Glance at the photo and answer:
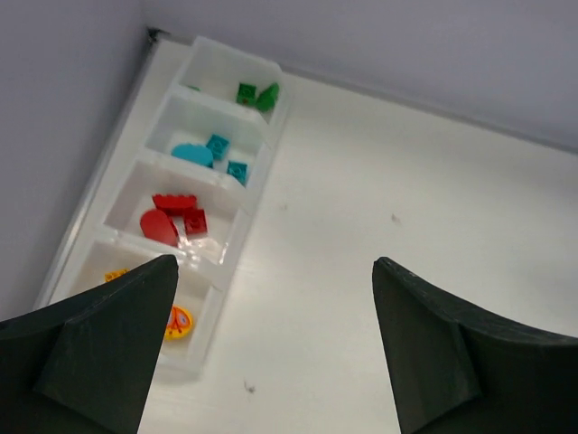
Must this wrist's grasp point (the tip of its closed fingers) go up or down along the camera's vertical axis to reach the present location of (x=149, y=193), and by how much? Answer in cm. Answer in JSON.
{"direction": "up", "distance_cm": 6.1}

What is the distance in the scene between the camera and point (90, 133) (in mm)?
540

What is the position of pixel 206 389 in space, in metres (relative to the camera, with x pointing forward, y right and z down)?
(0.459, -0.103, 0.217)

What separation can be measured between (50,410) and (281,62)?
0.712m

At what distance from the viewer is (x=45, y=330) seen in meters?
0.070

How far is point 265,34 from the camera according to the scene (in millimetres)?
644

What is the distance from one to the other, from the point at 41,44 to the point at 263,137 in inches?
11.69

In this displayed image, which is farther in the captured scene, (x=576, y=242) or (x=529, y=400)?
(x=576, y=242)

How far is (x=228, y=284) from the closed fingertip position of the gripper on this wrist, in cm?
35.1

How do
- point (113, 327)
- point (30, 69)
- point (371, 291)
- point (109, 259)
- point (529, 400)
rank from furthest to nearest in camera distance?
point (371, 291), point (109, 259), point (30, 69), point (113, 327), point (529, 400)

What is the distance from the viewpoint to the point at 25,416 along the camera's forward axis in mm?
67

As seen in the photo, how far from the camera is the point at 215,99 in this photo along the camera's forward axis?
0.530 meters

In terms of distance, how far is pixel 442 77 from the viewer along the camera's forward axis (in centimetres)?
66.8

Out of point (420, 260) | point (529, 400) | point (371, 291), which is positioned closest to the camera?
point (529, 400)

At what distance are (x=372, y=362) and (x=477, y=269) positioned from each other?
0.251 m

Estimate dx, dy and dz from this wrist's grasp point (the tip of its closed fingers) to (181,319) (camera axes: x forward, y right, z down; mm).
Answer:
(303, -127, 107)

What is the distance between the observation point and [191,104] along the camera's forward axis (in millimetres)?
526

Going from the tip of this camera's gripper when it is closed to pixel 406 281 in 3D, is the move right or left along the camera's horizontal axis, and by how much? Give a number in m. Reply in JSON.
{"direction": "right", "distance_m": 0.044}

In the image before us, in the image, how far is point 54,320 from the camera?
0.078 metres

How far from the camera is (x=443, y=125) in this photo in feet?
2.303

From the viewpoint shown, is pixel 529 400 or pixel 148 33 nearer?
pixel 529 400

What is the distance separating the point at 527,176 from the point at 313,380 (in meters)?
0.579

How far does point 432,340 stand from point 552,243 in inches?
28.45

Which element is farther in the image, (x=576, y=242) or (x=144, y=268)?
(x=576, y=242)

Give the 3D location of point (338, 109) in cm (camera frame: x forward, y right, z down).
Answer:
(66.7, 10.0, -21.4)

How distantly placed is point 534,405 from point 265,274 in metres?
0.479

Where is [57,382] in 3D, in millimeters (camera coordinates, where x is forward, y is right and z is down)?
(72, -47, 33)
